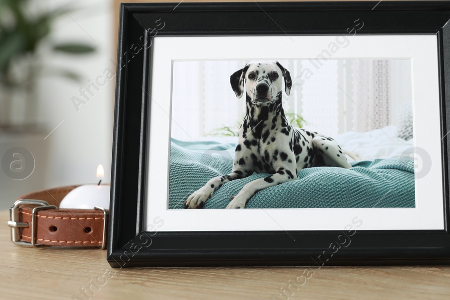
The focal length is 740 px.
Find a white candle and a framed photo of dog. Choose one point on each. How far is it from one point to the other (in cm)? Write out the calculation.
White candle: at (88, 195), depth ≈ 49.7 cm
Framed photo of dog: at (292, 134), depth ≈ 46.5 cm
Offset in the image plane ≈ 14.4 cm
Depth offset = 49.7 − 46.5 = 3.2 cm
Total distance = √(offset in the image plane² + depth offset²) = √(14.4² + 3.2²) = 14.8 cm
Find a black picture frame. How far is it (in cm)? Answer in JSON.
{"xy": [281, 242], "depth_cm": 43.9}
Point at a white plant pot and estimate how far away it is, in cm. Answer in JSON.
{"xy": [15, 166], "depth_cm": 131.2}
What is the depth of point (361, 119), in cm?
46.9
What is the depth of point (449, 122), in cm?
46.1
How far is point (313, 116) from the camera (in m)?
0.470
